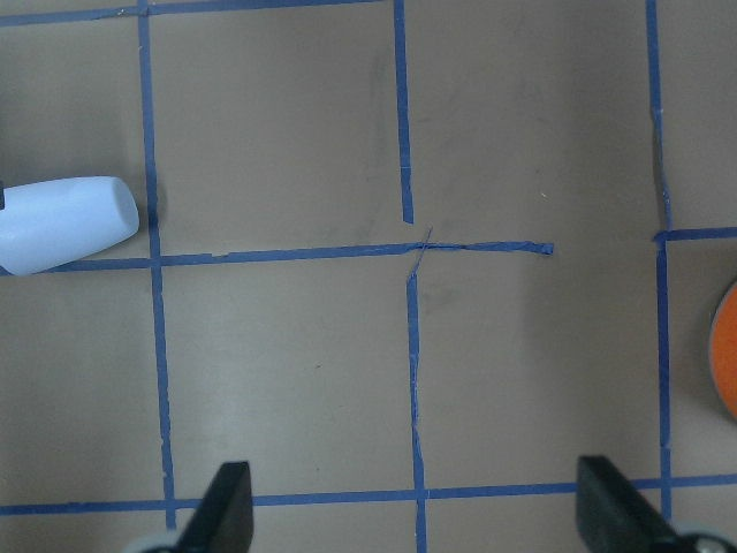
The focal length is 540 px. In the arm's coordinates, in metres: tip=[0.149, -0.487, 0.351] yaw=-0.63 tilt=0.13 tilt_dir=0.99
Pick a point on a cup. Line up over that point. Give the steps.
Cup: pixel (65, 225)
Where the gripper would land: (390, 348)
Offset right in the image ≈ -0.273 m
Offset up in the image ≈ 0.115 m
Image right, in the arm's axes = (cos(yaw), sin(yaw)) = (cos(-0.63), sin(-0.63)) = (0.808, -0.589)
Image up, in the arm's axes = (-sin(yaw), cos(yaw)) = (0.589, 0.808)
Move = offset right × image right + offset up × image up = -0.273 × (0.808, -0.589) + 0.115 × (0.589, 0.808) = (-0.153, 0.254) m
Target = tip + move = (0.149, -0.487) + (-0.153, 0.254) = (-0.004, -0.233) m
Distance to move = √((-0.153)² + 0.254²) = 0.297 m
Lined up already (within 0.02 m)? 0.297 ≥ 0.02, so no
